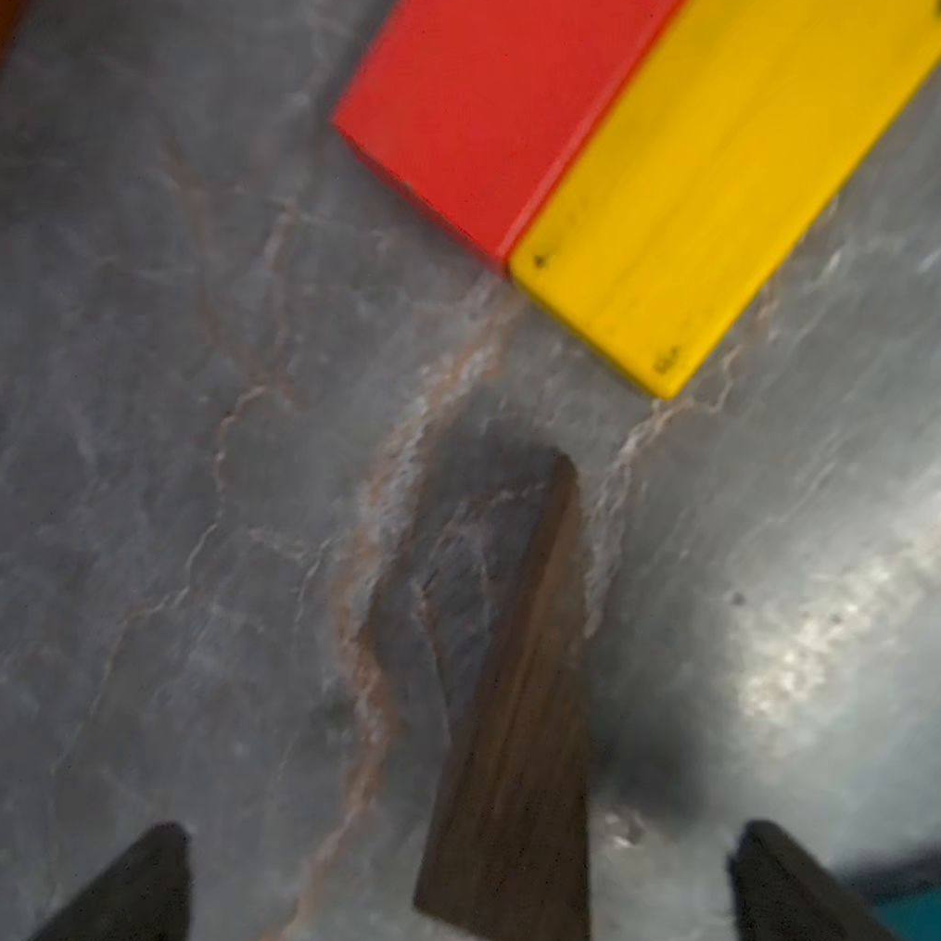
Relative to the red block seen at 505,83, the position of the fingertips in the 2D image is lower.
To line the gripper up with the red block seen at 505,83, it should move 1 cm right and 10 cm up.
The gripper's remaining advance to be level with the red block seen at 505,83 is 3 cm.
